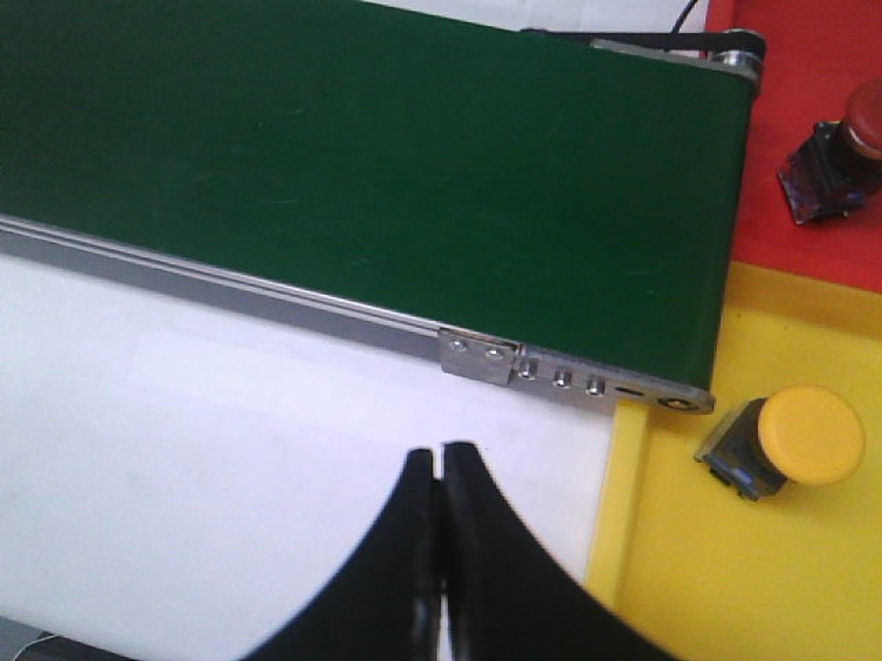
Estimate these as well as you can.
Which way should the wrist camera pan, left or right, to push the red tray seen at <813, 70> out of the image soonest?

left

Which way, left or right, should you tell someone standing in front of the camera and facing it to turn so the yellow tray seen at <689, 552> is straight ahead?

left

